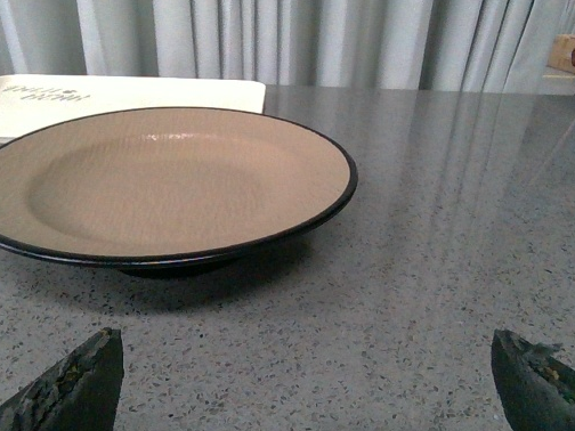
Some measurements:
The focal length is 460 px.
> Along the viewing direction, how far away is the black-rimmed beige plate near (163, 181) (mm)? Roughly is fine. Digits only.
308
> How far away from the viewer does the spot at (136, 42) sit (mm)? Roughly is fine. Digits only.
694
> Which object, the spot at (103, 366) or the cream-white tray near (56, 103), has more distance to the camera?
cream-white tray near (56, 103)
> For this photo, is the spot at (46, 249) or the spot at (463, 255) closer to the camera?
spot at (46, 249)
> Camera distance of the spot at (192, 237) (mm)? Roughly is fine. Digits only.
250
> Could you tell me how far apart the cream-white tray near (56, 103) and the black-rimmed beige plate near (163, 181) really are (mm)? Roughly is fine. Digits only.
352
> I'd like the distance from the camera to the spot at (99, 115). Answer in mm. Roughly is fine. Digits only.
327
> distance the spot at (192, 237) and the spot at (46, 249)
Answer in mm. Roughly is fine. Digits only.
85
